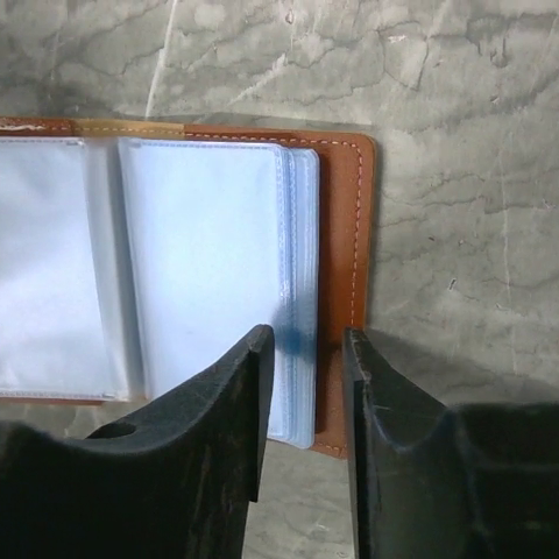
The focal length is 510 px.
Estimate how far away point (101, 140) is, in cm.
15.5
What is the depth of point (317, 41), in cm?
13.4
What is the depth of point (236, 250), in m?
0.15
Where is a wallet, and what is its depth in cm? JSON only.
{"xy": [124, 238], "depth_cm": 16.4}
